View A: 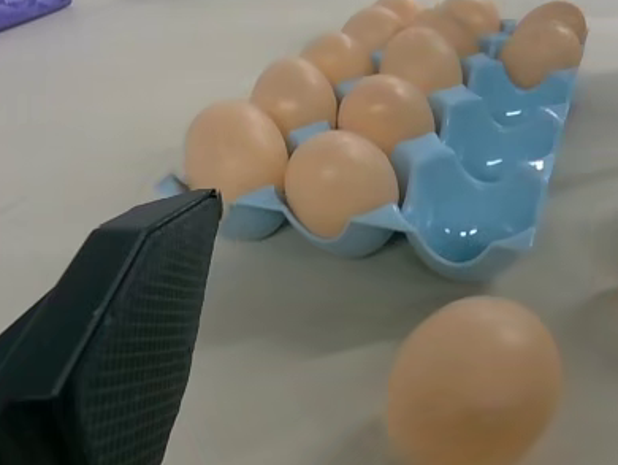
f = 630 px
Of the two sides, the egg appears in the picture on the right.
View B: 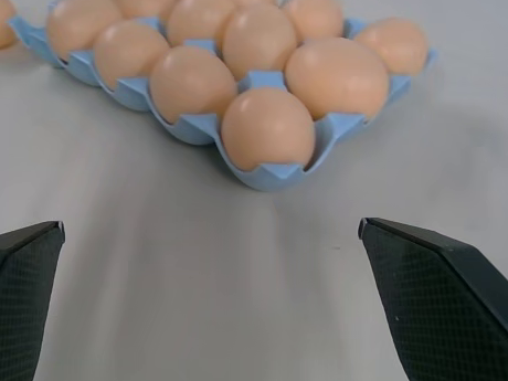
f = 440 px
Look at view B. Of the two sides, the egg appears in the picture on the right.
